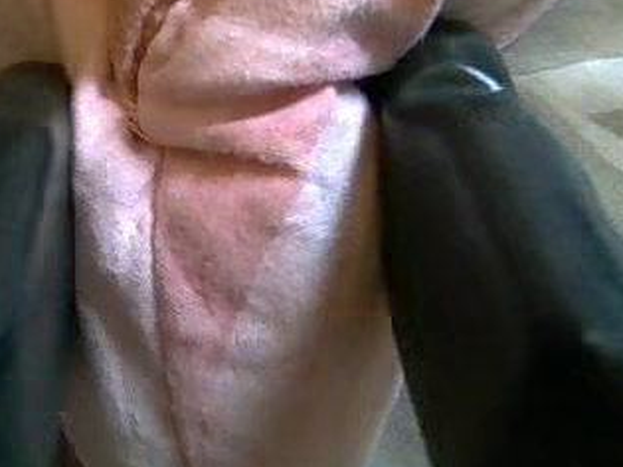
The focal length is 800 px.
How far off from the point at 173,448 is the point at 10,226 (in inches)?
1.34

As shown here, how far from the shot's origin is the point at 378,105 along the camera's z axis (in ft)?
0.268

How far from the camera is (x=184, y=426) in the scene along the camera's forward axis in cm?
8.3

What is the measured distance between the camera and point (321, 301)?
0.083 m

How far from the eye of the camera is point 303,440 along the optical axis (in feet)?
0.293

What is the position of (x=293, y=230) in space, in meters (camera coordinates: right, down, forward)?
(-0.002, 0.000, 0.078)

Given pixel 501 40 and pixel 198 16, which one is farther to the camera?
pixel 501 40

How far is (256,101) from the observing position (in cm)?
7.6

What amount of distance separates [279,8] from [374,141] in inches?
0.67

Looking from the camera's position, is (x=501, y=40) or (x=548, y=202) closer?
(x=548, y=202)

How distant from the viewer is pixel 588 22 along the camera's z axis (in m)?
0.105

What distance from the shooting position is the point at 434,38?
0.271ft

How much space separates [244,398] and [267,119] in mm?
29

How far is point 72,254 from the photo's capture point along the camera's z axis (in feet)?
0.252

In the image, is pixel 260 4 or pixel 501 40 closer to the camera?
pixel 260 4

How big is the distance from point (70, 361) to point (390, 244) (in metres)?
0.034

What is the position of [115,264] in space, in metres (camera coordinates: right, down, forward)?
(-0.020, 0.003, 0.077)

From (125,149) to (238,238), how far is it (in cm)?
1.5

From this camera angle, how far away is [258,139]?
0.077 m

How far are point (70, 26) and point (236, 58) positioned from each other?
2.0 centimetres

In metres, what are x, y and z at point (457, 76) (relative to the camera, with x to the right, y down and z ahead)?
(0.014, -0.015, 0.079)
